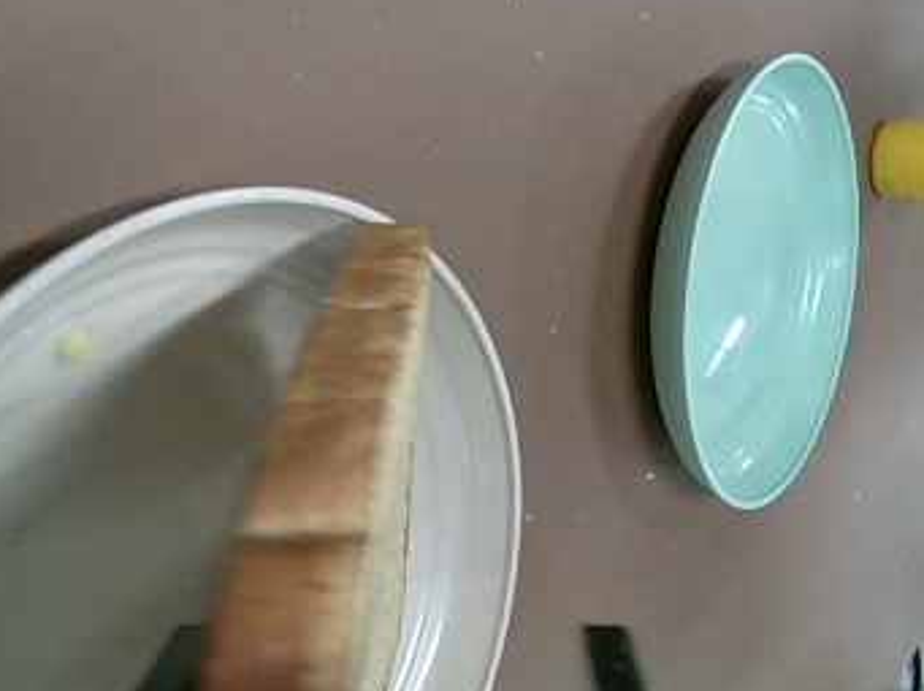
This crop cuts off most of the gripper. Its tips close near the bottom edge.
sideways offset the plate at <4, 486> vs gripper
I need it in inches. A rough figure will do. Reply in plain English. 3 inches to the left or so.
Are the gripper fingertips closer than 2.1 inches to the slice at <329, 543>? Yes.
please estimate depth for the plate at <4, 486>
I need it in inches. A rough figure will do. Reply in plain English. That's 8 inches.
